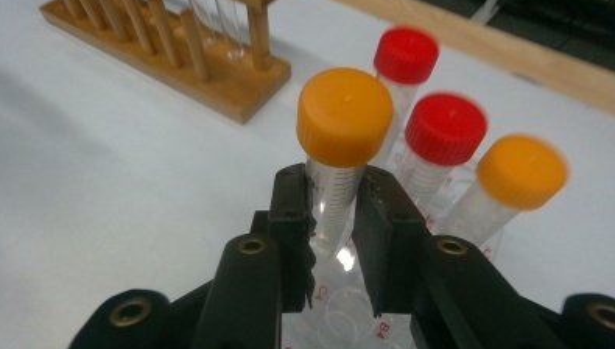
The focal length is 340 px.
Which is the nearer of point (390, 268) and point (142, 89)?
point (390, 268)

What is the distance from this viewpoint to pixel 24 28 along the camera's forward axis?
0.312 m

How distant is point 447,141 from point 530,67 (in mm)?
330

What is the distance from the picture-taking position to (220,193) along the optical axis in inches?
8.81

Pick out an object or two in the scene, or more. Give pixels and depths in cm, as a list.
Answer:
- orange-capped tube [343,145]: 5.8 cm

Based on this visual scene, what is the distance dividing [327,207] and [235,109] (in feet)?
0.565

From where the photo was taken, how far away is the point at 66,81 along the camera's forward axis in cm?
27.5

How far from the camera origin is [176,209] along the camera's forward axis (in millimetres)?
216

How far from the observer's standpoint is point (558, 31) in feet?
4.756

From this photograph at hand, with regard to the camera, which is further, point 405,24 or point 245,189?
point 405,24

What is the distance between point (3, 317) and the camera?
0.174 meters

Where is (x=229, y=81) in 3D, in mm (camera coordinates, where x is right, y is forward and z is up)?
(-61, 263, 72)

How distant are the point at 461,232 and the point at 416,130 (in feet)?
0.131

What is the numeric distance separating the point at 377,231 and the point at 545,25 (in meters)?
1.835

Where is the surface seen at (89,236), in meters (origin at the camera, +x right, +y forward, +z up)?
(-0.133, 0.202, -0.038)

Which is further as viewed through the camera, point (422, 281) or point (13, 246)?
point (13, 246)

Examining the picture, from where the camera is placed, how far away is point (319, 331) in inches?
6.93

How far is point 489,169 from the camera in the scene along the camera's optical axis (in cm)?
9.9
